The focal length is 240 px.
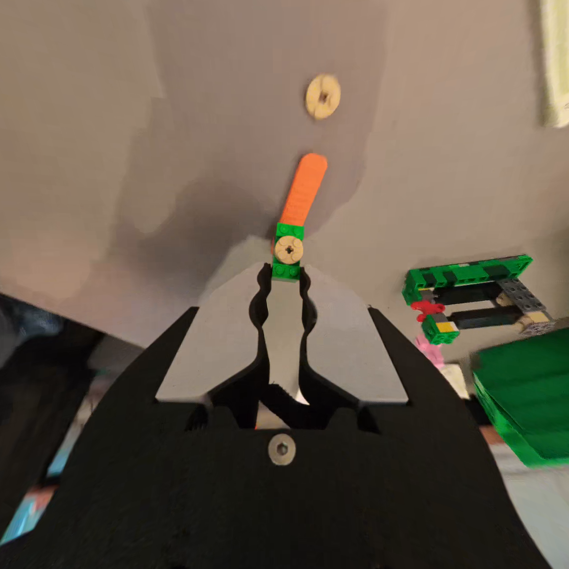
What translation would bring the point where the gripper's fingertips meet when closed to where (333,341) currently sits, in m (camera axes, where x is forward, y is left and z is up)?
(-0.064, -0.016, -0.029)

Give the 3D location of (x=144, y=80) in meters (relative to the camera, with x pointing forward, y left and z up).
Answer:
(0.106, 0.062, 0.091)

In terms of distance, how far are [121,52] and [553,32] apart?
18.0cm

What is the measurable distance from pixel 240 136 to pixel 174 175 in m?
0.045

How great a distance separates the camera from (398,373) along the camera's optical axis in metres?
0.069

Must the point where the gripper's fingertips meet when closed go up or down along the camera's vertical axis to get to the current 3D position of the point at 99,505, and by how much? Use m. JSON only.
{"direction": "down", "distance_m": 0.048}

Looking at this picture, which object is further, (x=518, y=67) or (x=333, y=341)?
(x=518, y=67)

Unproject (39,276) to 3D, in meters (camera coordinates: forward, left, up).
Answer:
(0.190, 0.195, 0.007)

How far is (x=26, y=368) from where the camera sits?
42.5 centimetres

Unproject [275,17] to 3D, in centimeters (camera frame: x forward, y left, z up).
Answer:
(9.4, 0.4, 10.6)

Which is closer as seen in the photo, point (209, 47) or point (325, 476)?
point (325, 476)

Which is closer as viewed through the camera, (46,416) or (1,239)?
(1,239)

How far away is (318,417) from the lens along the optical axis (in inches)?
4.35

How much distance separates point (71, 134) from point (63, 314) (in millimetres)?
184

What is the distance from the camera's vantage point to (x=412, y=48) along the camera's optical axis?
0.103m

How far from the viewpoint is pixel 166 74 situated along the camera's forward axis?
0.105 meters

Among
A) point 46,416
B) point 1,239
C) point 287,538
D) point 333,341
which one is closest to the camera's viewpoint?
point 287,538

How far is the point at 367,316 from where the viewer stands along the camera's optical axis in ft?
0.296

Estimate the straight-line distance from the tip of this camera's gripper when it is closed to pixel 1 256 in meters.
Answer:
0.209

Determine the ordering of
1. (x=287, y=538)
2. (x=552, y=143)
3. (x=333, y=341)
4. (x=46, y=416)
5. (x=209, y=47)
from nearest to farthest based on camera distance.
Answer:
(x=287, y=538), (x=333, y=341), (x=209, y=47), (x=552, y=143), (x=46, y=416)

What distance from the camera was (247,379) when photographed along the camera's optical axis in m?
0.068

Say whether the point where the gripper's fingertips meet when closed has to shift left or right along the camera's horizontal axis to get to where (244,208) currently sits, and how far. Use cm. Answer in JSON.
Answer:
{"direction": "left", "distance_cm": 2.6}

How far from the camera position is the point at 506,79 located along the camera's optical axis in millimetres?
112

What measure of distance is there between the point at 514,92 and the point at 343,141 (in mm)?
83

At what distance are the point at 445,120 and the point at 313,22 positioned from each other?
79mm

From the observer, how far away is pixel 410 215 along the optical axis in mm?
166
